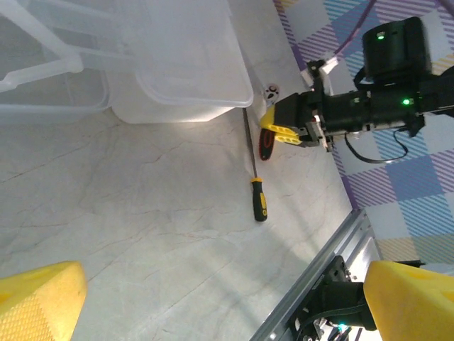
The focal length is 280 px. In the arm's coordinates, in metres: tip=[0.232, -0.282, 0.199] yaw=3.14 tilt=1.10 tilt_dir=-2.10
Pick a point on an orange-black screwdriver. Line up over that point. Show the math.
Orange-black screwdriver: pixel (260, 212)
Spot straight below the gripper: (59, 287)
Offset right in the image ≈ 0.230 m
Offset up in the image ≈ 0.099 m
Image right, in the arm's axes = (cos(yaw), sin(yaw)) = (cos(3.14), sin(3.14)) = (-1.000, 0.002)
Image up, in the arm's axes = (-sin(yaw), cos(yaw)) = (-0.002, -1.000)
Move = offset right · image right + offset up · image up = 0.230 · (-1.000, 0.002) + 0.099 · (-0.002, -1.000) = (-0.230, -0.099) m
New position = tip + move = (0.232, -0.282) + (-0.230, -0.099) = (0.002, -0.381) m
Distance to move = √((-0.230)² + (-0.099)²) = 0.250 m
Lined up before the move (within 0.02 m)? 0.250 ≥ 0.02, so no
